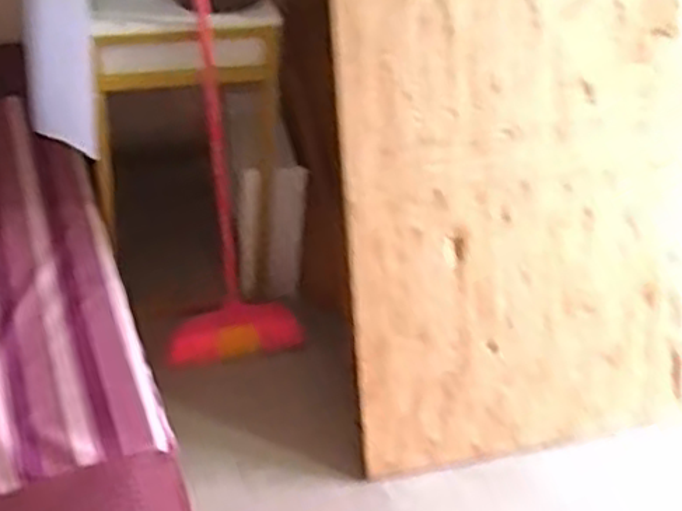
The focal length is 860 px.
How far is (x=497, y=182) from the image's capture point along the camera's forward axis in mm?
1890

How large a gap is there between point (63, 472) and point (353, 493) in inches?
26.06

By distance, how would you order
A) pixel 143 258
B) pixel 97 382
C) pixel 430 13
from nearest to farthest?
pixel 97 382
pixel 430 13
pixel 143 258

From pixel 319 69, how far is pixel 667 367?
1036 mm

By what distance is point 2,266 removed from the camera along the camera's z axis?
1.708 m

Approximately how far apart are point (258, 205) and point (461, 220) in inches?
18.69

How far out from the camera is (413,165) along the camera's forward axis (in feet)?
5.878

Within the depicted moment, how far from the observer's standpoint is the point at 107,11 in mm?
1753

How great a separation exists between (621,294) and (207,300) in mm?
948

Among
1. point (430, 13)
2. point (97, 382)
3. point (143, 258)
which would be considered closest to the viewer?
point (97, 382)

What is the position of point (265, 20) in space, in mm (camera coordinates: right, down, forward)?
(-160, -488, 1781)

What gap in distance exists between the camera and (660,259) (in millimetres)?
2042

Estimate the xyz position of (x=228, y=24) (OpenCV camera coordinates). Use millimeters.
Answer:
(-233, -477, 1758)

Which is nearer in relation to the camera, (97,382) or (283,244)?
(97,382)

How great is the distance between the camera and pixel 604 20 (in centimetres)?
192.0

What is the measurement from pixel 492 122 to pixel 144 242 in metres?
0.823

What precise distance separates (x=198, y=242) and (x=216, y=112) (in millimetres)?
308

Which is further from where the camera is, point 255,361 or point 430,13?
point 255,361

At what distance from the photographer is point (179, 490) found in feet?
4.344

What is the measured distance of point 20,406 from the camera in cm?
146.5

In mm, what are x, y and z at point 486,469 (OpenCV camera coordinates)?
(311, 468, 1926)

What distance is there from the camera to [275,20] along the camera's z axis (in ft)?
5.852

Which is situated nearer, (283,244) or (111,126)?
(111,126)
